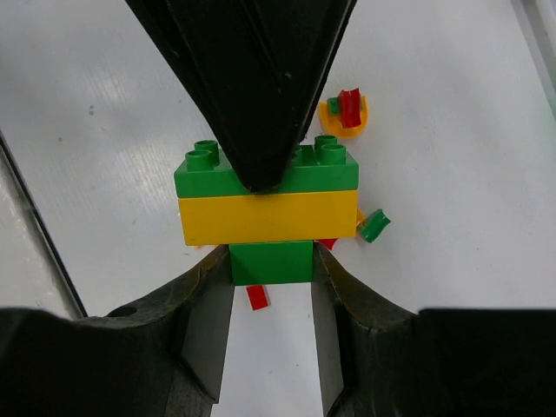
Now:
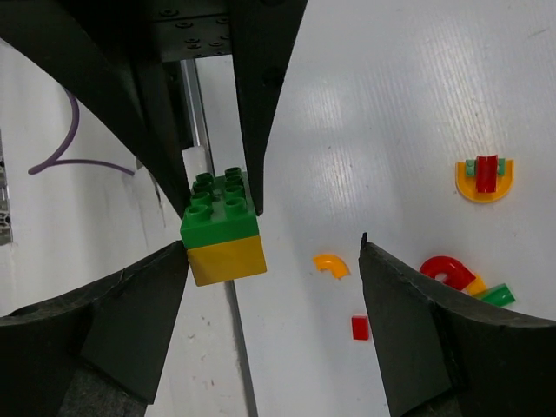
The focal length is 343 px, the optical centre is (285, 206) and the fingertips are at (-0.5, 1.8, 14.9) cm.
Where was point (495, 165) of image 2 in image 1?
[358, 99]
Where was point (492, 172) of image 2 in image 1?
[355, 106]
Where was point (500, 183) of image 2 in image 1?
[359, 119]
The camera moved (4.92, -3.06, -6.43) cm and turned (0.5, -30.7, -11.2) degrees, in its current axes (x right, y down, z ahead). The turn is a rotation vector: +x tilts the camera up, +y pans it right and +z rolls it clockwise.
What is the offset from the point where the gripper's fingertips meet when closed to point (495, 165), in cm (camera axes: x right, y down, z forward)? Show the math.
Same point in image 1: (358, 99)
Lens distortion: small
Without the rotation = (358, 99) rotated by (-0.5, 30.7, 11.2) degrees = (630, 109)
Shift in x = 630 - 495 = 135 px
Pixels from centre = 630 - 285 = 345 px
Depth = (focal length * move right - pixels from centre * move ahead) / shift = (343 * 4.92 - 345 * (-6.43)) / 135 = (1687.56 - (-2218.35)) / 135 = 3905.91 / 135 = 28.9 cm
Right of the camera ≈ 17.9 cm
Down from the camera ≈ -3.5 cm
Offset = (right, down, depth) - fingertips = (17.9, -3.5, 28.9) - (-0.5, 1.8, 14.9) = (18.4, -5.3, 14.0) cm
Between the fingers? no
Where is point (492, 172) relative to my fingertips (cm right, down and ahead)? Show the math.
Same point in image 1: (355, 106)
Lens distortion: small
Without the rotation = (355, 106) rotated by (-0.5, 30.7, 11.2) degrees = (623, 119)
Shift in x = 623 - 492 = 131 px
Pixels from centre = 623 - 285 = 338 px
Depth = (focal length * move right - pixels from centre * move ahead) / shift = (343 * 4.92 - 338 * (-6.43)) / 131 = (1687.56 - (-2173.34)) / 131 = 3860.9 / 131 = 29.5 cm
Right of the camera ≈ 18.0 cm
Down from the camera ≈ -3.0 cm
Offset = (right, down, depth) - fingertips = (18.0, -3.0, 29.5) - (-0.5, 1.8, 14.9) = (18.5, -4.8, 14.6) cm
Between the fingers? no
